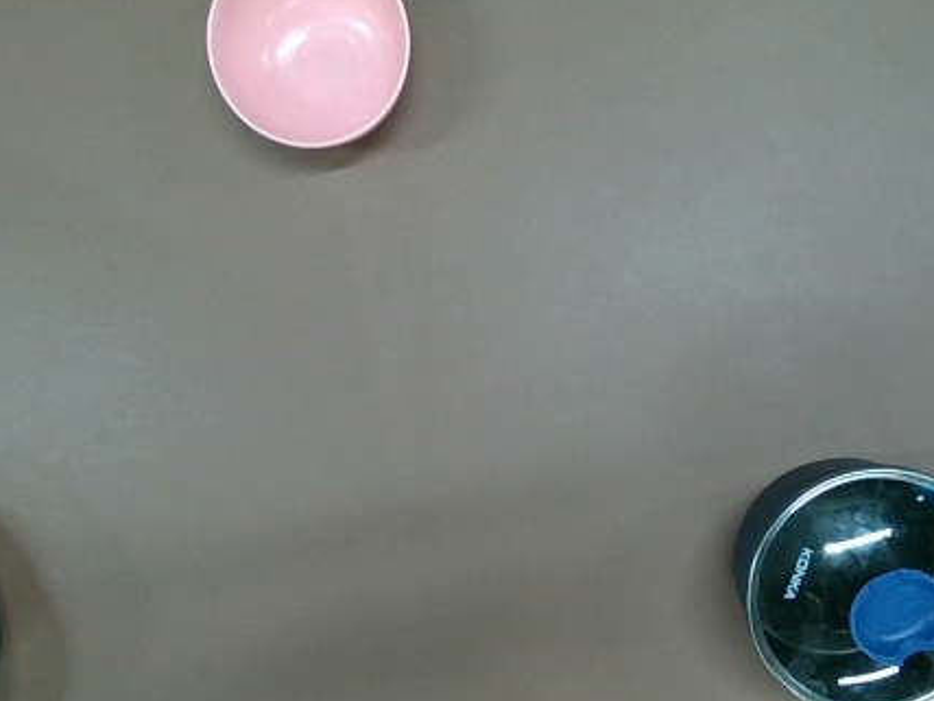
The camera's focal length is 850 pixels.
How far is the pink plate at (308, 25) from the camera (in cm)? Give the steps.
Physical size: about 13.6 cm
Edges: (208, 43), (409, 43)
Size in pixels = 409 - 208 = 201 px
Depth = focal length * physical size / size in pixels = 850 * 13.6 / 201 = 57.5 cm
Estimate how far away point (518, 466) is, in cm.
64.0
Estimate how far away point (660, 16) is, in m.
0.594
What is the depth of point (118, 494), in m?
0.655
